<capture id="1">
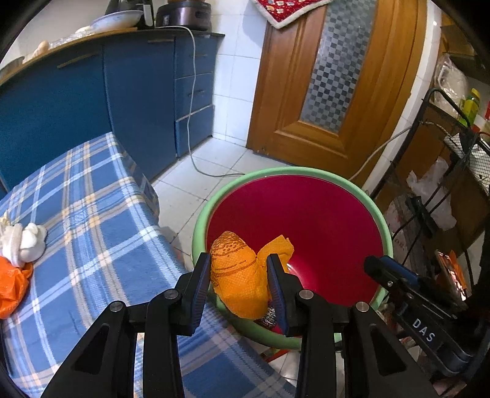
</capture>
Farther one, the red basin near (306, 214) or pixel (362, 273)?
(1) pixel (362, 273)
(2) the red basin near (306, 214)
2
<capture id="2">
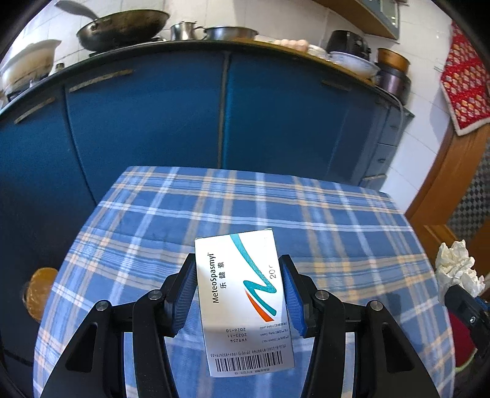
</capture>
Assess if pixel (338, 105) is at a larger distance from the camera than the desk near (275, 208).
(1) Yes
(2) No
1
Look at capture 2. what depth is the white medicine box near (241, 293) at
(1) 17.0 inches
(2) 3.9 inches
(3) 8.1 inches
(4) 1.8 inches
2
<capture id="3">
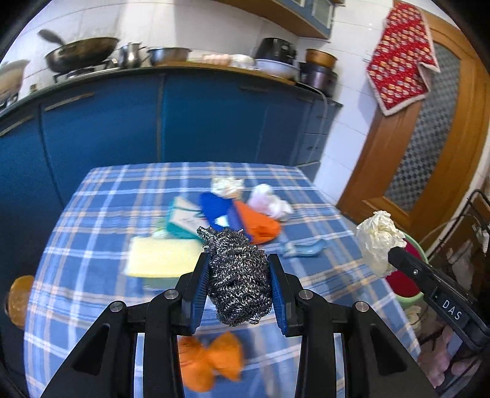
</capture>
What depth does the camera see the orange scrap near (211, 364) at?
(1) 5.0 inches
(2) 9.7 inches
1
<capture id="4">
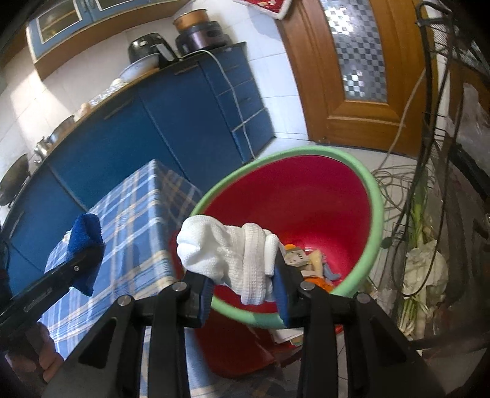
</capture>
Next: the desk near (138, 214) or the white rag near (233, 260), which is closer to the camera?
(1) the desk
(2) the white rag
2
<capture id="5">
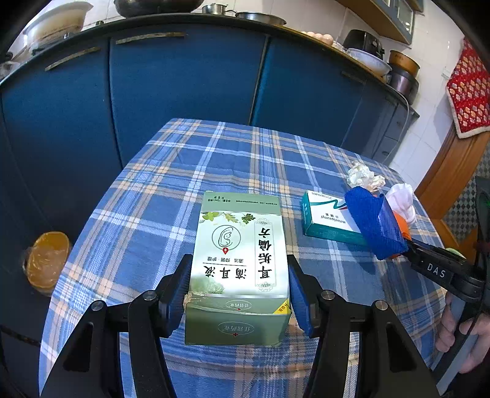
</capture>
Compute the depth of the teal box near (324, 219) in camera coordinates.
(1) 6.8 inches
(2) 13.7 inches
1
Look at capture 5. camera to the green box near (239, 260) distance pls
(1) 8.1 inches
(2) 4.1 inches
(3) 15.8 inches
2
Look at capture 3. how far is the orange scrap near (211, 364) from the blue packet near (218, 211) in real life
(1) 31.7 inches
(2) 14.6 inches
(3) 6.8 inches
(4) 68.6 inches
3
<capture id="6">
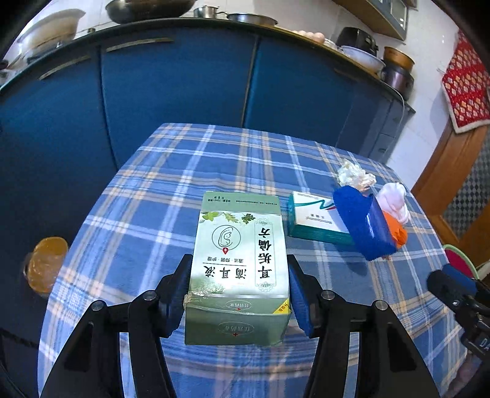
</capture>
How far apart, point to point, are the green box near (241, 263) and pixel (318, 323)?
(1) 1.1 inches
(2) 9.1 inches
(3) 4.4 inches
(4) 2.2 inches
4
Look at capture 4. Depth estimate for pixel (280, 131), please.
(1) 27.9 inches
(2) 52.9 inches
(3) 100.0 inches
2
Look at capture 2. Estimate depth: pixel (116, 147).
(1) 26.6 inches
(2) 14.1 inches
2
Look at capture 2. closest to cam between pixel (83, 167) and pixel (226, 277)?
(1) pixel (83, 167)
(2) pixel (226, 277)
2
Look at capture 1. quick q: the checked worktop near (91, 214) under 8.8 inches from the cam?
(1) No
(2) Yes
2
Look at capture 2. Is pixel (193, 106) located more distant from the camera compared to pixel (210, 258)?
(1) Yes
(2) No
1
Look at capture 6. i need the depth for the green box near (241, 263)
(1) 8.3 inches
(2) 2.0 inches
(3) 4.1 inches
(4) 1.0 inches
3
